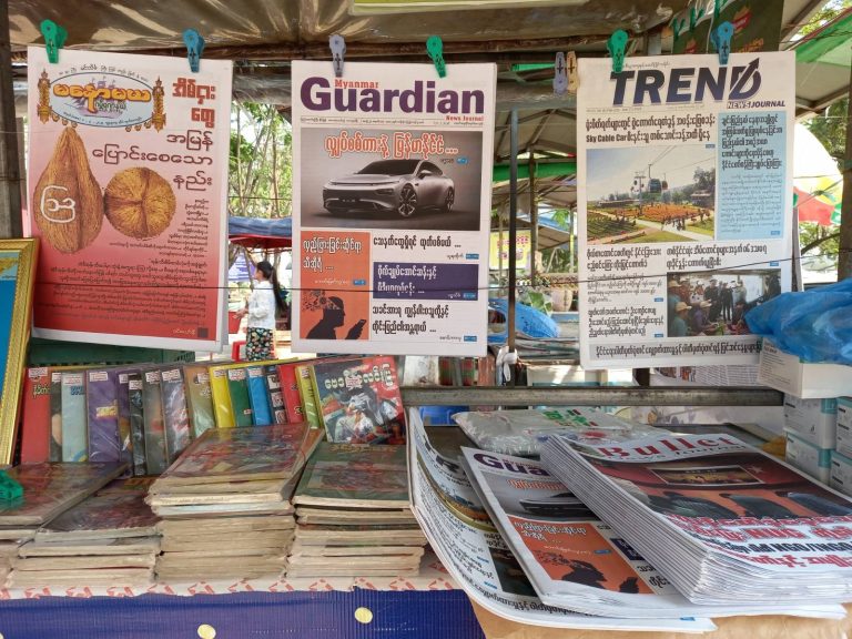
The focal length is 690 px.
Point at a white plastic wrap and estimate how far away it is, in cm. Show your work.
Pixel: (544, 426)
Endpoints: (462, 428), (655, 428)
Size in pixels = 655 − 462 = 193 px
Physical size ≈ 32.3 cm
Distance from the camera = focal length × physical size ÷ size in pixels = 690 × 32.3 ÷ 193 = 115.5 cm
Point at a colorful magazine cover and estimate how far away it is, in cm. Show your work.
Pixel: (241, 455)
Endpoints: (154, 484), (316, 439)
Size in pixels = √((316 − 154)² + (484 − 439)²) = 168 px
Physical size ≈ 22.2 cm
Distance from the camera = focal length × physical size ÷ size in pixels = 690 × 22.2 ÷ 168 = 91.2 cm
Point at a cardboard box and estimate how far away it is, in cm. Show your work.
Pixel: (812, 419)
Endpoints: (784, 403), (837, 435)
Size in pixels = √((837 − 784)² + (435 − 403)²) = 62 px
Physical size ≈ 8.2 cm
Distance from the camera = focal length × physical size ÷ size in pixels = 690 × 8.2 ÷ 62 = 91.3 cm
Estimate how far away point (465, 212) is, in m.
1.077
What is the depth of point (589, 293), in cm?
107.4
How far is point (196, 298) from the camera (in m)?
1.077
